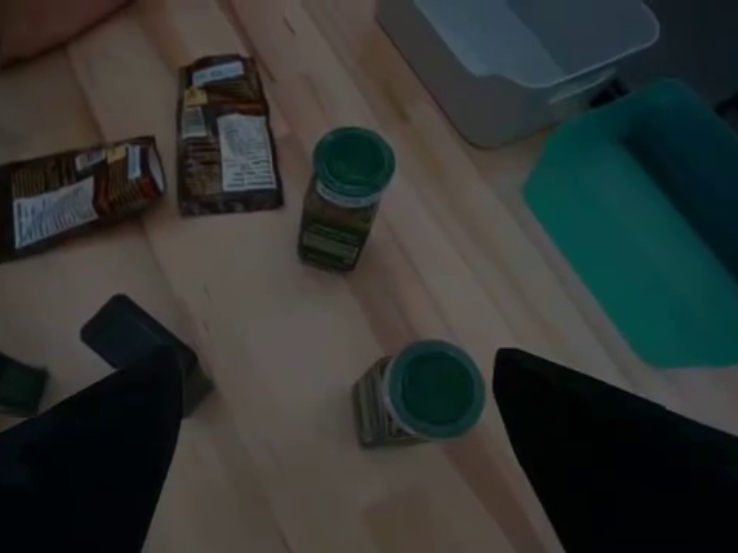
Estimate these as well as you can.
Operator: Suppose the green-lidded jar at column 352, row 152 was accidentally set down in the brown packet at column 229, row 183's spot. To return it, should it go left or right in this view? Return JSON.
Robot: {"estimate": "right"}
Operator: If the camera photo were rotated 360 degrees, which side of the green-lidded jar would the brown packet at column 229, row 183 appear on: left or right? Return JSON.
Robot: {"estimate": "left"}
